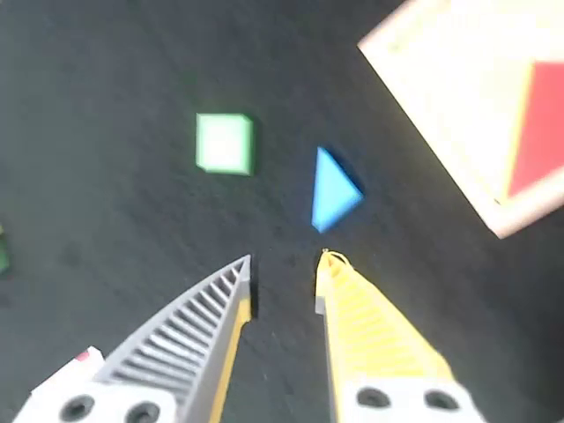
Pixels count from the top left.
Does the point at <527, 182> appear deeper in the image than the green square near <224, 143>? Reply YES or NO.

NO.

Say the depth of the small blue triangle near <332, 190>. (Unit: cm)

The depth is 24.2 cm.

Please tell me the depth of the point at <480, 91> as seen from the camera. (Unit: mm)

Looks like 211 mm.

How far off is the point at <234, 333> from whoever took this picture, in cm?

Somewhere near 10.5 cm.

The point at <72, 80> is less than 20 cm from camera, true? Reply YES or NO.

NO.

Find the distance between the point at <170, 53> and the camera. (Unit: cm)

Its depth is about 30.1 cm.

